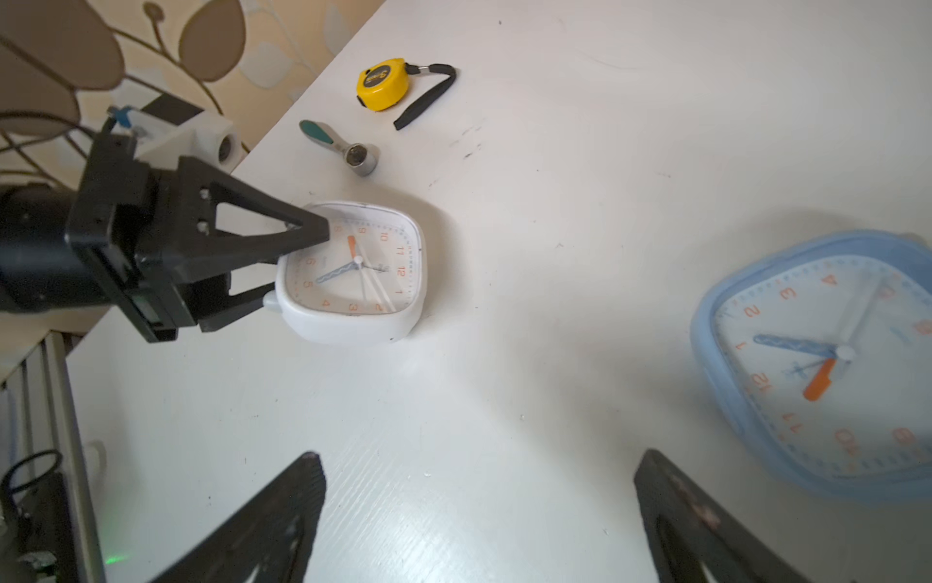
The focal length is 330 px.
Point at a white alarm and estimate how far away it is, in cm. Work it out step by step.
Location: (351, 286)
Edges: (278, 262), (426, 287)
Size in the image = √((426 - 278)² + (287 - 262)²) = 150 px
Physical size ≈ 9.3 cm
Distance = focal length · physical size / size in the image = 330 · 9.3 / 150 = 20.5 cm
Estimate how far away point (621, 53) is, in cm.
29.0
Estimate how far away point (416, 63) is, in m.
0.395
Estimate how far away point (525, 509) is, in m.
0.177
